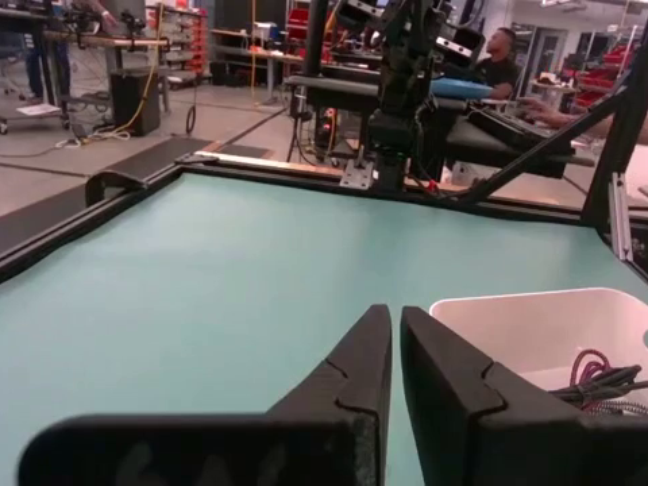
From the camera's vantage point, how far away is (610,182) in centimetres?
68.8

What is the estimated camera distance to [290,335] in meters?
0.406

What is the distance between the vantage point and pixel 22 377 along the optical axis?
344 millimetres

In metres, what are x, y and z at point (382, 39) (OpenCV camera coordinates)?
(0.076, -0.262, 0.560)

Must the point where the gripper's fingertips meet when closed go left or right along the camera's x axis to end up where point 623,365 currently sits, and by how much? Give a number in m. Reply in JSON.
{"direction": "right", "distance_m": 0.241}

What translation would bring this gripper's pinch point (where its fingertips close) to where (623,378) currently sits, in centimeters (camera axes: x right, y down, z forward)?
(21.6, 8.7, 21.5)

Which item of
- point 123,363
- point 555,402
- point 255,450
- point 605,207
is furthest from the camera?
point 605,207

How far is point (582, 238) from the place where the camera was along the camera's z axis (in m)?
0.678

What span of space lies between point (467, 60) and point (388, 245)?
26.0 centimetres

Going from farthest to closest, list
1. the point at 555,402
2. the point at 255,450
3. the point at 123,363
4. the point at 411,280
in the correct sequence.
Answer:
the point at 411,280, the point at 123,363, the point at 555,402, the point at 255,450

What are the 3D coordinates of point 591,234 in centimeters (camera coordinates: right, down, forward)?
(45.1, -1.5, 70.0)

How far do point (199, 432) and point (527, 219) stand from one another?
2.611 feet

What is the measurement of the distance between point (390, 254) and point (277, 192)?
0.261m

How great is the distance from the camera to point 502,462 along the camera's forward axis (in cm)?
4.8

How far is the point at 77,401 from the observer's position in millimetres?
326

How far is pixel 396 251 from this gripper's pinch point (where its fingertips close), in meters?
0.478

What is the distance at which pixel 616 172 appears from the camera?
68.0cm

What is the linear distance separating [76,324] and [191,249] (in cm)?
16.4

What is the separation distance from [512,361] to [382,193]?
17.43 inches

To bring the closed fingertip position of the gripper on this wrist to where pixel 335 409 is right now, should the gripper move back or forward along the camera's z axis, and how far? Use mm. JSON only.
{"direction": "back", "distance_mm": 50}

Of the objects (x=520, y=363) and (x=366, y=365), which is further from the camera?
(x=520, y=363)

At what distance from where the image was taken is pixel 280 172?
821 mm

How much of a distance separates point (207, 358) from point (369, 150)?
0.503 m

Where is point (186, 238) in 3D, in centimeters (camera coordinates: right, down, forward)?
(-17.2, -0.6, 56.6)

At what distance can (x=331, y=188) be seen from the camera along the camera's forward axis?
0.770 metres

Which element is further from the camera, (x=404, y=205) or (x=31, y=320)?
(x=404, y=205)

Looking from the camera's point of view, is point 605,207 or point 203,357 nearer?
point 203,357
